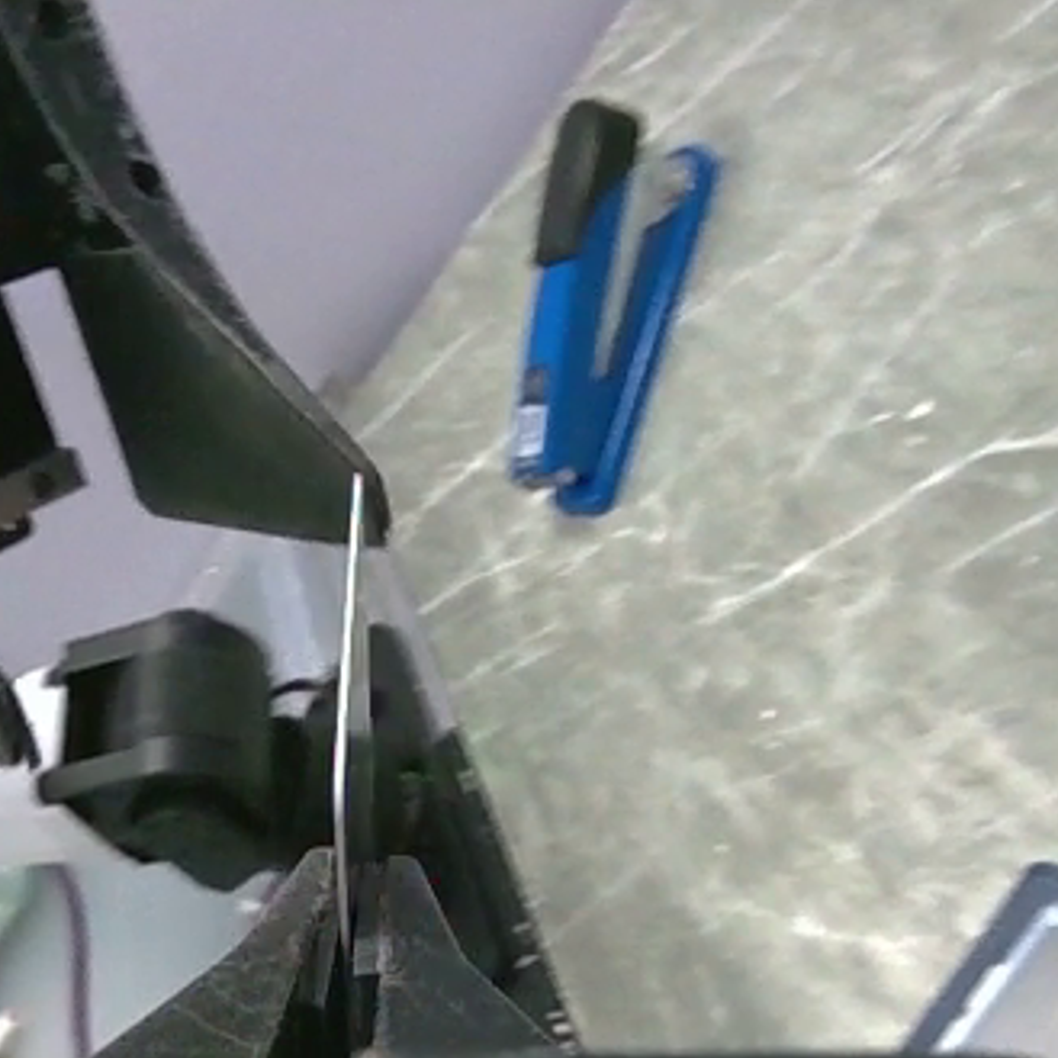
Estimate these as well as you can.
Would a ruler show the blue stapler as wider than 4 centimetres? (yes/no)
yes
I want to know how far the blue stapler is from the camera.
47.8 centimetres
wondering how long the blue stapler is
13.8 centimetres
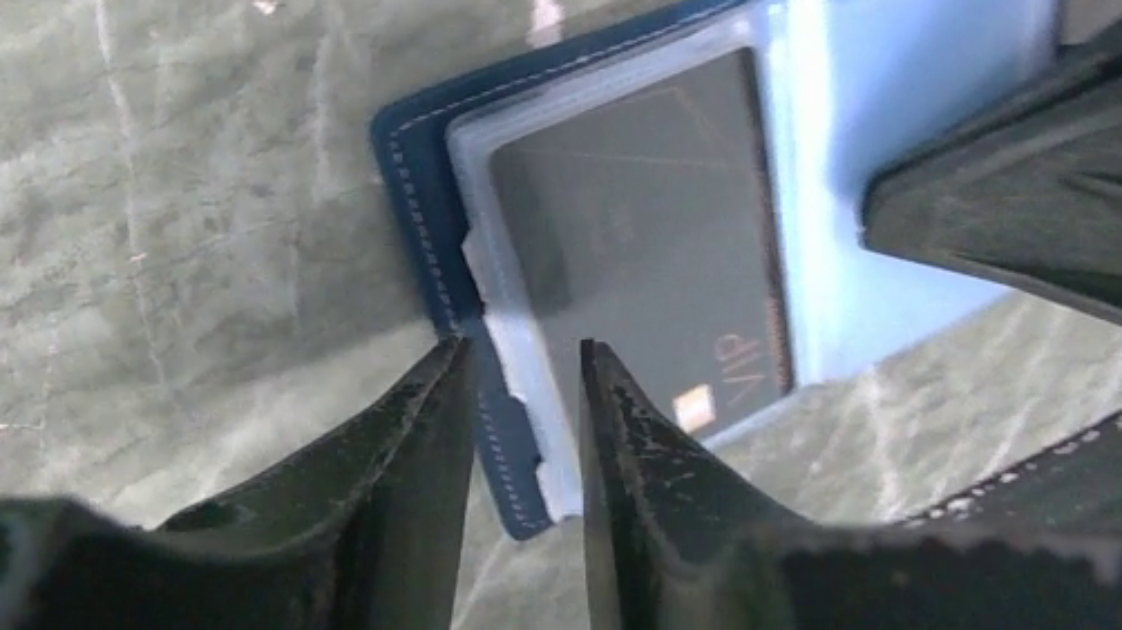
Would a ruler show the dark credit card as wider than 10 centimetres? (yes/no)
no
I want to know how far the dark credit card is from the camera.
16.8 centimetres
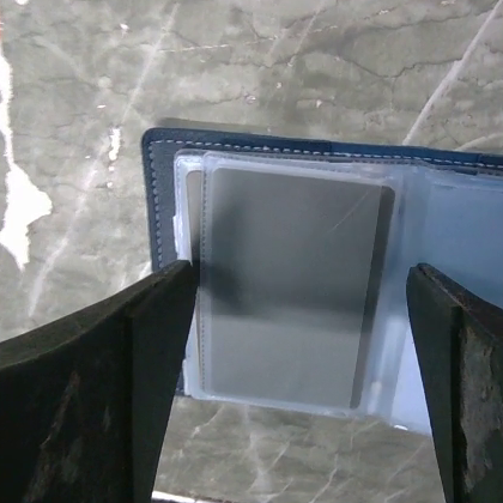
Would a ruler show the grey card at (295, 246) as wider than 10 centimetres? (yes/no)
no
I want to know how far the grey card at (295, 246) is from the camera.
14.7 centimetres
